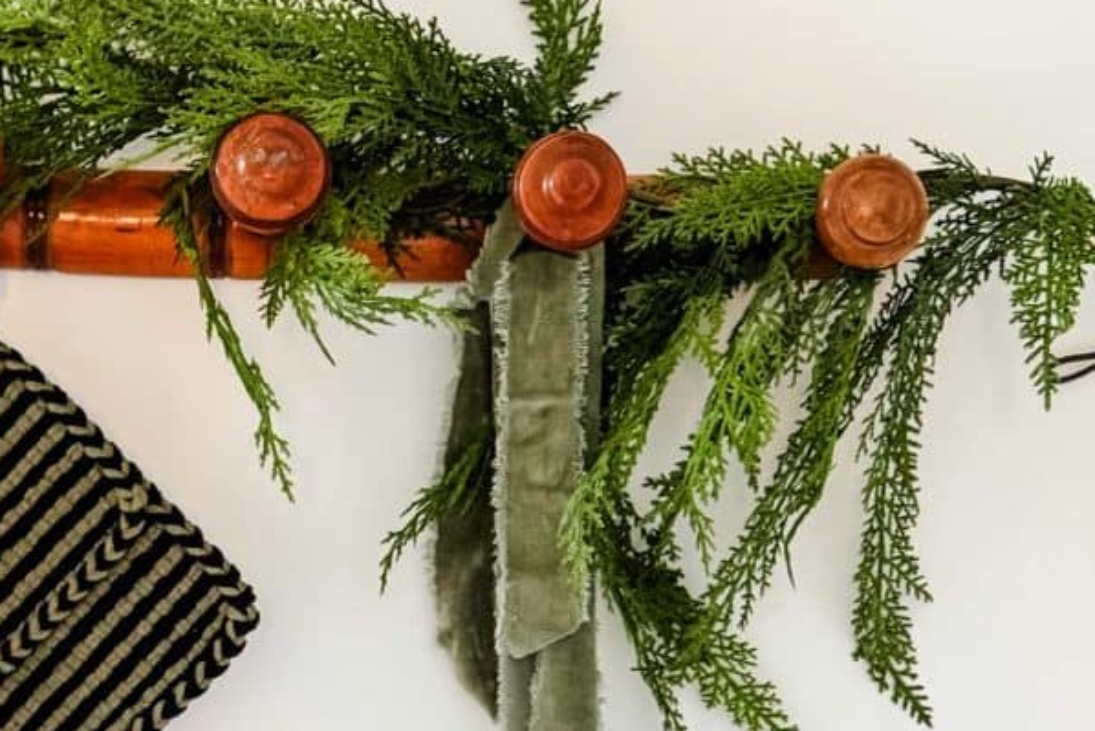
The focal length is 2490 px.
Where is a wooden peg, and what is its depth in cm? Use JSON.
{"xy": [568, 189], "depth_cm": 98.2}
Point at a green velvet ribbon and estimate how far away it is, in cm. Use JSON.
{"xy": [526, 567], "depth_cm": 102.3}
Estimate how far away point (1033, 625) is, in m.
1.100
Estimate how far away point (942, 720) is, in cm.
110.2
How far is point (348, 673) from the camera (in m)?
1.100
